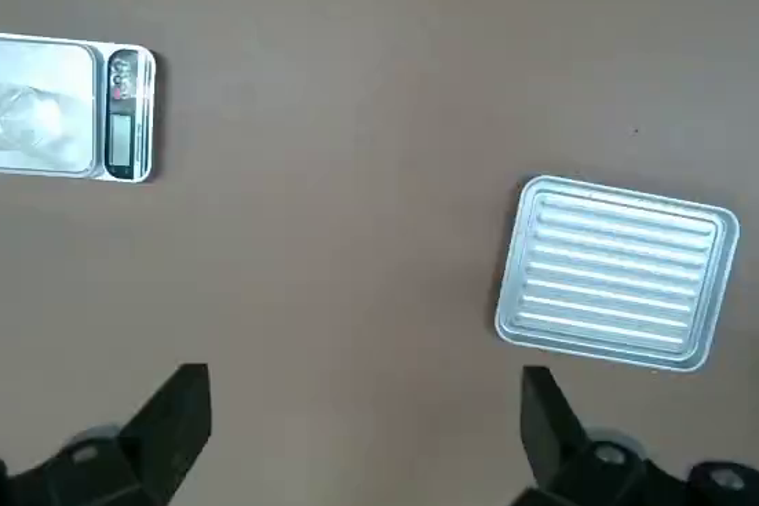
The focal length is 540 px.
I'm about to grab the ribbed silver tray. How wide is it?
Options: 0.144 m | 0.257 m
0.257 m

